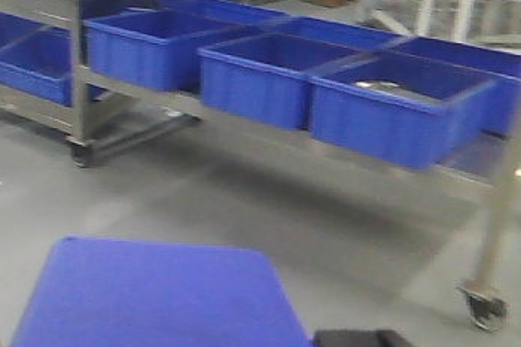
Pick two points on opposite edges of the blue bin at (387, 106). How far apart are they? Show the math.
Physical span ~ 44.5 cm
Edges: (316, 90), (480, 128)
Apparent span = sqrt((480 - 316)**2 + (128 - 90)**2) = 168 px
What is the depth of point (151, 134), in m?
2.891
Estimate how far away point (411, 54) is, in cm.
224.2
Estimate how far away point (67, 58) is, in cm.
296.1
